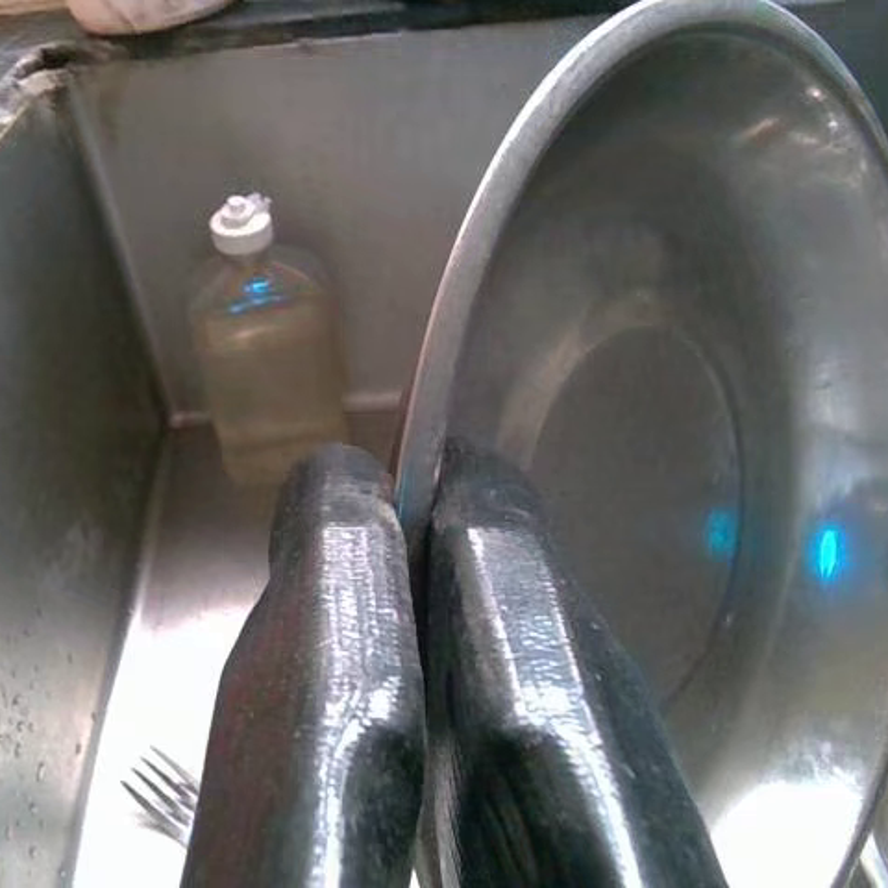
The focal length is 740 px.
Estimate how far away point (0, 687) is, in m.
0.253
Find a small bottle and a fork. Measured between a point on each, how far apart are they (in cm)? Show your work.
Small bottle: at (261, 352), depth ≈ 37.4 cm
Fork: at (167, 807), depth ≈ 31.5 cm
Gap in the image plane ≈ 20.6 cm
Depth gap = 37.4 - 31.5 = 5.9 cm
Total distance = sqrt(gap in the image plane^2 + depth gap^2) = sqrt(20.6^2 + 5.9^2) = 21.4 cm
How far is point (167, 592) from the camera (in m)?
0.384
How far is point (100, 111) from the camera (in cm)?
35.0
